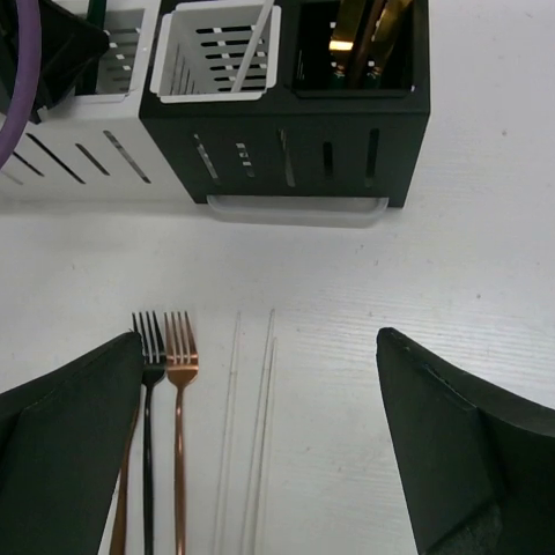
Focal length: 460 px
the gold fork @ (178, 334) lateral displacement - left: 75 millimetres
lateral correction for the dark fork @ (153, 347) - left
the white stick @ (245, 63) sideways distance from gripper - left: 15 millimetres
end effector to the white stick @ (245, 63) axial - 255 millimetres
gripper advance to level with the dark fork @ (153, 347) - 122 millimetres
